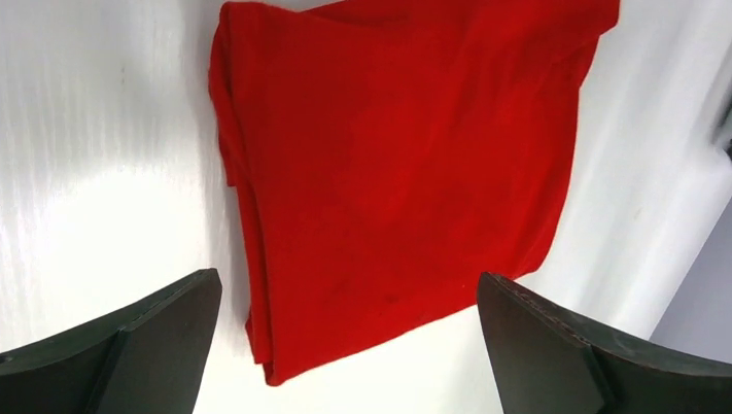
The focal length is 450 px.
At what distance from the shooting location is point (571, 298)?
0.474 meters

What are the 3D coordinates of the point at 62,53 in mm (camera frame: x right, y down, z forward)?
(-107, -54, 155)

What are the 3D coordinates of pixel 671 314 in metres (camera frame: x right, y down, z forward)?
(0.497, 0.175, 0.722)

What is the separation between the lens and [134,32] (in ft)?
0.539

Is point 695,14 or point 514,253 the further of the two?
point 695,14

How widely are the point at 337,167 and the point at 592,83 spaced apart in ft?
0.766

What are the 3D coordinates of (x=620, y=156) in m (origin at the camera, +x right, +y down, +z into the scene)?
(0.226, -0.045, 0.401)

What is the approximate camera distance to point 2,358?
2.85 inches

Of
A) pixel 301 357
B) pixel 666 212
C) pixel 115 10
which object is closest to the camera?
pixel 115 10

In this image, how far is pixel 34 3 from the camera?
0.145 meters

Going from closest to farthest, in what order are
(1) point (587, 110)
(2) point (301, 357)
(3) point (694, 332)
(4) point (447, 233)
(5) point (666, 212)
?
(2) point (301, 357) < (4) point (447, 233) < (1) point (587, 110) < (5) point (666, 212) < (3) point (694, 332)

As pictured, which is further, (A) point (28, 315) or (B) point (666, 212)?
(B) point (666, 212)

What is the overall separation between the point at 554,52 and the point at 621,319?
468 mm

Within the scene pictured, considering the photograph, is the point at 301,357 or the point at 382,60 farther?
the point at 301,357

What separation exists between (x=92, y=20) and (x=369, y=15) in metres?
0.107

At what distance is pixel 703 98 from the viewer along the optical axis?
1.462ft

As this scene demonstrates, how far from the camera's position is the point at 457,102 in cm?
23.5

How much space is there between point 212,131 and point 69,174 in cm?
5.8

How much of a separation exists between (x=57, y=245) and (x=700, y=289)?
83.3cm

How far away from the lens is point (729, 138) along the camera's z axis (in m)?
0.479

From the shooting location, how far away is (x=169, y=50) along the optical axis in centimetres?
17.3

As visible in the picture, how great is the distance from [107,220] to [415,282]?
16.3 cm

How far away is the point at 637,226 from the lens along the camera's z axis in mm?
489
